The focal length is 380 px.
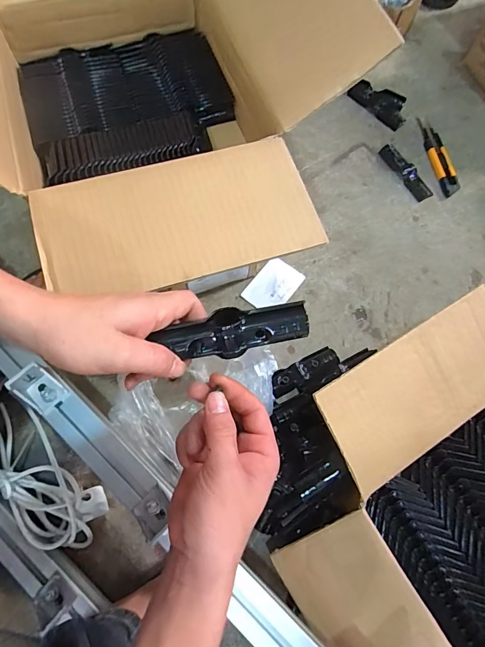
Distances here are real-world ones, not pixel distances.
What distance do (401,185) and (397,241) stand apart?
12.2 cm

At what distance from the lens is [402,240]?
2.269 feet

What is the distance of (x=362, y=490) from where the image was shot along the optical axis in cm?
41.4

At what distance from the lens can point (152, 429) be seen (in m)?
0.489

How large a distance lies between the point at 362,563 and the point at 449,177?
66.4 cm

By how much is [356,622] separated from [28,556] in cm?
38.9

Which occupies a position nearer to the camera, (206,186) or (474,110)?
(206,186)

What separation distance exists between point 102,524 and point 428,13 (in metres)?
1.218

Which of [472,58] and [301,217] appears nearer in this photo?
[301,217]

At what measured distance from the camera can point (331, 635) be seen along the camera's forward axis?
1.394 ft

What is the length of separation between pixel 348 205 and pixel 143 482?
577mm

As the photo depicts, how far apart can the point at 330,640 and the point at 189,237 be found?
459mm

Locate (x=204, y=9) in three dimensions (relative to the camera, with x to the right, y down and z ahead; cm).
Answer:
(-5.3, -44.3, 54.4)

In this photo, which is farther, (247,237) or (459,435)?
(459,435)

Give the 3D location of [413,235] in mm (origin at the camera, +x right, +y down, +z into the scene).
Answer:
(309, -159, 695)

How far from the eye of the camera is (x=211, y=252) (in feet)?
1.190

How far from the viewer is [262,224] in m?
0.373

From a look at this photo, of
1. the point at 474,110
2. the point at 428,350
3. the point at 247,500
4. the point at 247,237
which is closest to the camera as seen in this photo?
the point at 247,500

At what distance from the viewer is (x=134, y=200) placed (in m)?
0.375

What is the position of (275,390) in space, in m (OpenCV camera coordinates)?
(0.049, 0.100, 0.575)

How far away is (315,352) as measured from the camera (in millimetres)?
606

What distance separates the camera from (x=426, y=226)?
0.700 metres

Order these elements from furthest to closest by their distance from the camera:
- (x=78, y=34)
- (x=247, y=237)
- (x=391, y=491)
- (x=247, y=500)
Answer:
(x=78, y=34) > (x=391, y=491) > (x=247, y=237) > (x=247, y=500)
